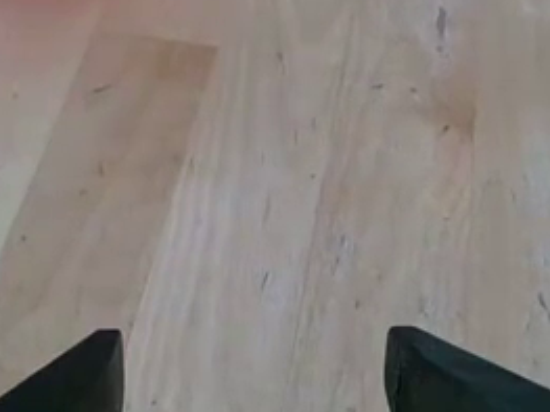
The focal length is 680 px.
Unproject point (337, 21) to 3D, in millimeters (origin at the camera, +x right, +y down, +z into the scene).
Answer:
(22, -69, 261)

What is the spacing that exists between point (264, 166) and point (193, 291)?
0.166 feet

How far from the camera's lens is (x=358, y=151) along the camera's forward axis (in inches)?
9.03

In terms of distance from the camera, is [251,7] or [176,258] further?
[251,7]

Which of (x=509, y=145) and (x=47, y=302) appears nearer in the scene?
(x=47, y=302)

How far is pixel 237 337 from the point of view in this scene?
19.1 cm

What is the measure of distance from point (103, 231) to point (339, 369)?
0.270 feet

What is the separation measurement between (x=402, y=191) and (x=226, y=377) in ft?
0.272

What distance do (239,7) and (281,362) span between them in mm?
142

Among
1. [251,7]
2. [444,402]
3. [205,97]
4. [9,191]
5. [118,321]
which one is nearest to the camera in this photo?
[444,402]

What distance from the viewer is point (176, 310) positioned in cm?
19.4

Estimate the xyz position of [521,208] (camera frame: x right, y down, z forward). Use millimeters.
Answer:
(75, 1, 221)

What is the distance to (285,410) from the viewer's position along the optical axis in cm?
18.0

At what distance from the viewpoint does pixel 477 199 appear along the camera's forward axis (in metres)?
0.221

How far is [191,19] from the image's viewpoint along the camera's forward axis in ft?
0.850

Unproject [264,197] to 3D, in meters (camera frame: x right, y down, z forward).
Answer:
(-0.004, -0.002, 0.217)

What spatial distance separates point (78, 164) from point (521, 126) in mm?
149

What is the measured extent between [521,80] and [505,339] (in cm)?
10.0

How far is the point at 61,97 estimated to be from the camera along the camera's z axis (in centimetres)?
23.5

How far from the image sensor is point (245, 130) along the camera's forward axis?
0.232 meters

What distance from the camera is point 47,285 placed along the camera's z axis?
0.641 ft

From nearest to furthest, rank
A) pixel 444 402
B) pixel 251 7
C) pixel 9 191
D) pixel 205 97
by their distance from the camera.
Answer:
pixel 444 402 < pixel 9 191 < pixel 205 97 < pixel 251 7

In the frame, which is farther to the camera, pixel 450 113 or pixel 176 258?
pixel 450 113
